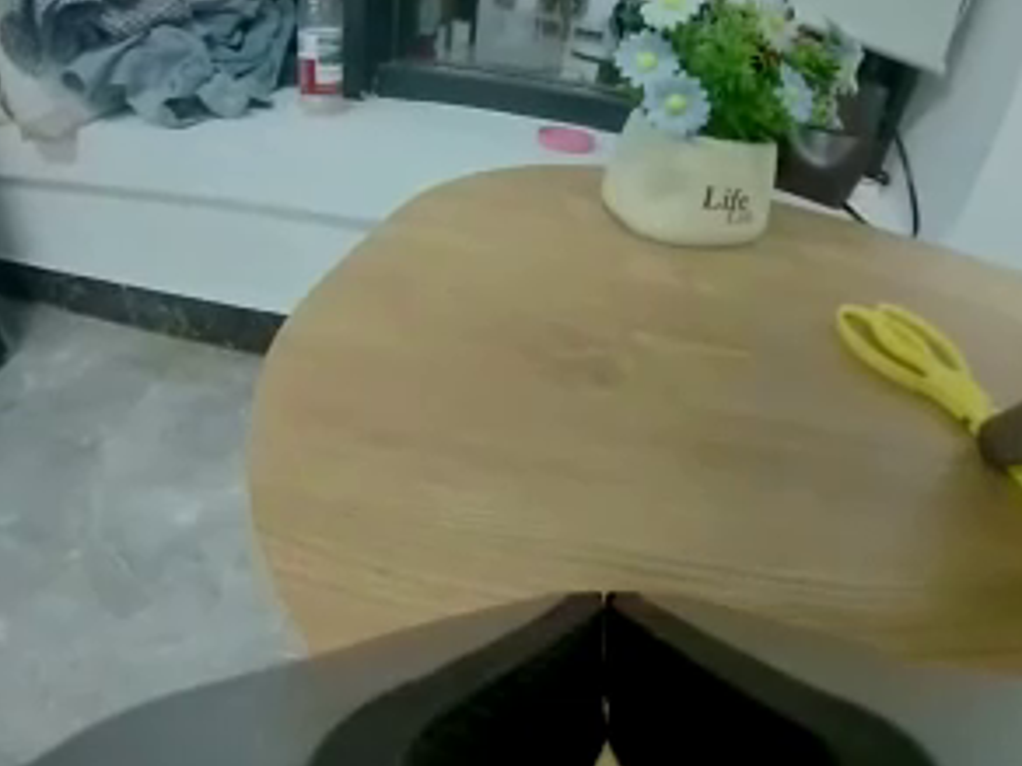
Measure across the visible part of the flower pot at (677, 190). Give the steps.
Real size: about 12.2 cm
Edge pixels: (606, 170), (770, 204)
Apparent size = sqrt((770 - 606)^2 + (204 - 170)^2) = 167 px
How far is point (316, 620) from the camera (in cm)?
12.5
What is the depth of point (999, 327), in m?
0.363
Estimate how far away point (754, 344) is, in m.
0.277
